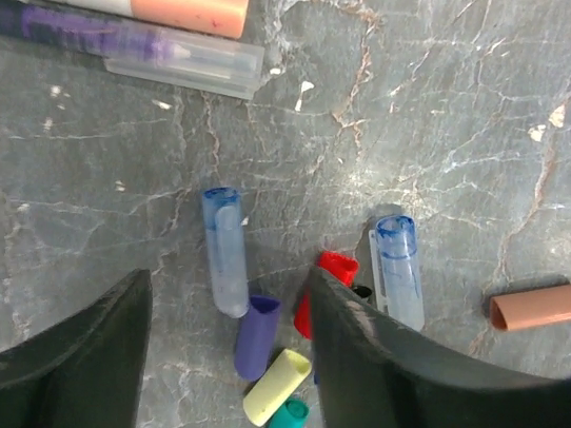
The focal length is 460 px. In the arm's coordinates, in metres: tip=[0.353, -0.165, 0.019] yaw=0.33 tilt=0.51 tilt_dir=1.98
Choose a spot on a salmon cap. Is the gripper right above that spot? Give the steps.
Salmon cap: pixel (186, 1)
Spot straight below the gripper: (228, 277)
Error right in the picture ≈ -0.011 m
Error up in the picture ≈ 0.082 m
Picture right, in the arm's axes = (cos(yaw), sin(yaw)) = (cos(0.33), sin(0.33)) = (0.946, 0.324)
Picture up, in the arm's axes = (-sin(yaw), cos(yaw)) = (-0.324, 0.946)
Move = error right × picture right + error up × picture up = -0.011 × (0.946, 0.324) + 0.082 × (-0.324, 0.946) = (-0.037, 0.074) m
Target = tip + move = (0.353, -0.165) + (-0.037, 0.074) = (0.316, -0.091) m
Length of the move = √((-0.037)² + 0.074²) = 0.083 m
Lined up (within 0.02 m)? 0.083 ≥ 0.02, so no
